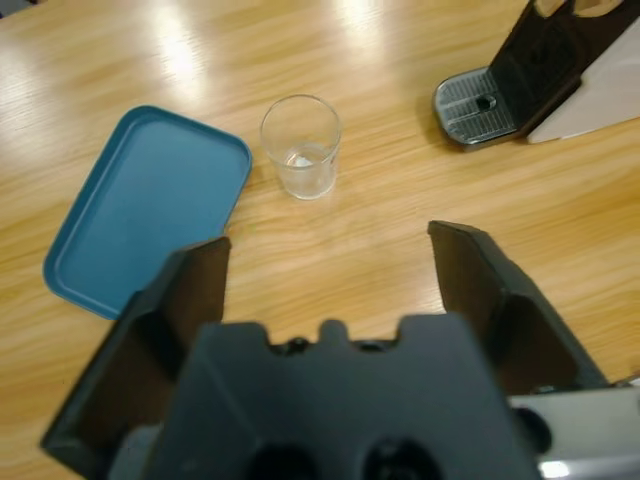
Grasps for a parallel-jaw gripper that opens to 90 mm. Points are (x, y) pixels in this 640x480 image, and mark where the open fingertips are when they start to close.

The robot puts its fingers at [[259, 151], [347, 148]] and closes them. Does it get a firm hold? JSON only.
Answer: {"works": true}

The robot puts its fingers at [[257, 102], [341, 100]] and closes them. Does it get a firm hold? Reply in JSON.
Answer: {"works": false, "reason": "slips"}

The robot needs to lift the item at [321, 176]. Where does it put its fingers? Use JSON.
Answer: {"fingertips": [[257, 150], [347, 133]]}

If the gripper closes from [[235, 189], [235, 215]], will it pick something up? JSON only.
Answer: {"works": false, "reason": "too_narrow"}

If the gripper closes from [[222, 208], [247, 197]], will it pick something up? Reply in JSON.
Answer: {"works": false, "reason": "off_balance"}

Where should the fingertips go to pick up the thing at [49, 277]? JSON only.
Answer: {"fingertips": [[82, 170], [107, 193]]}

